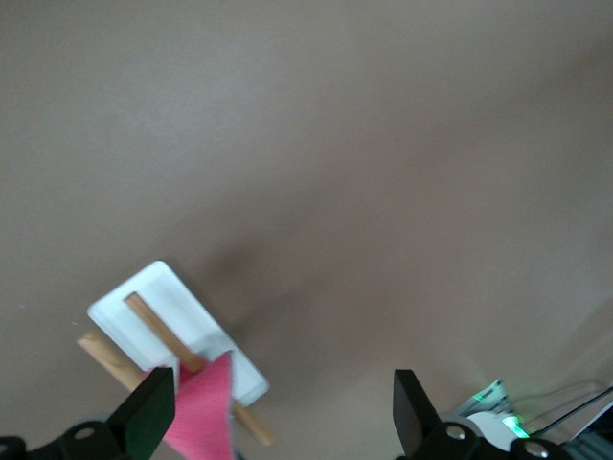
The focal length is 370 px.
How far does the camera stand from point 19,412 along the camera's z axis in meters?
0.442

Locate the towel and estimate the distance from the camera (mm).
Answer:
(203,412), 373 mm

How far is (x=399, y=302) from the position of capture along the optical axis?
1.902ft

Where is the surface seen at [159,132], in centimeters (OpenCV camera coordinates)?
(-17.7, -11.9, 43.5)

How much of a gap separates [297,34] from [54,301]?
436 millimetres

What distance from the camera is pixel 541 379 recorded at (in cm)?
71.1

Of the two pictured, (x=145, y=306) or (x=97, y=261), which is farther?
(x=97, y=261)

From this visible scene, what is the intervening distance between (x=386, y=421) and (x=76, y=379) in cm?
46.5

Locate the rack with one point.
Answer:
[168, 311]

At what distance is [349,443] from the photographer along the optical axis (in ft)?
1.967

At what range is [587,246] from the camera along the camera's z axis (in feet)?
2.245

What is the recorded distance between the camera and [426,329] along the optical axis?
0.605 metres

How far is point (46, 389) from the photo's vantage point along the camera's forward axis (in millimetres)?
446

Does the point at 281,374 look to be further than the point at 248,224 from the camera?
Yes

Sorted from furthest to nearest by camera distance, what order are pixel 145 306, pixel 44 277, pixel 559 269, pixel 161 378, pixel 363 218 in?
pixel 559 269 > pixel 363 218 > pixel 44 277 > pixel 145 306 > pixel 161 378

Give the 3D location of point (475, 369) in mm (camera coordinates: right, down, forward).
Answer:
(295, 240, 654)

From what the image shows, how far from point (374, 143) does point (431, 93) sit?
115 mm

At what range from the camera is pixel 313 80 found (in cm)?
47.8

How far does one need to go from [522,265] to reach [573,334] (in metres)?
0.212
